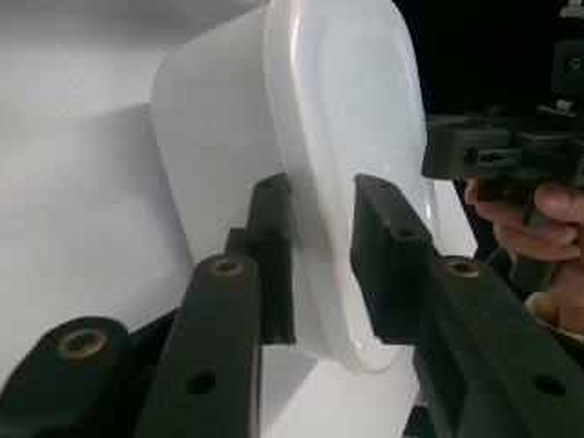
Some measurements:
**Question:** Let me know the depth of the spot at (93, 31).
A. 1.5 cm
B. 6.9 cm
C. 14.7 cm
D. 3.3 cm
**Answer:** C.

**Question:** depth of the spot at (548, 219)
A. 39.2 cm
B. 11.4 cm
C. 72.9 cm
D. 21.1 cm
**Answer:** D.

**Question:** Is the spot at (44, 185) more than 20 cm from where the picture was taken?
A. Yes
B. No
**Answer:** B.

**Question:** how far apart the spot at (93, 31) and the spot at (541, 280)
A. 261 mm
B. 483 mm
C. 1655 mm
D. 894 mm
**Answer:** A.

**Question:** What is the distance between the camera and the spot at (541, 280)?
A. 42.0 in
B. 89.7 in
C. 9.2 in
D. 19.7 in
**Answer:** C.

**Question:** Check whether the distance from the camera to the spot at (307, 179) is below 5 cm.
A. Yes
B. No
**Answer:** B.

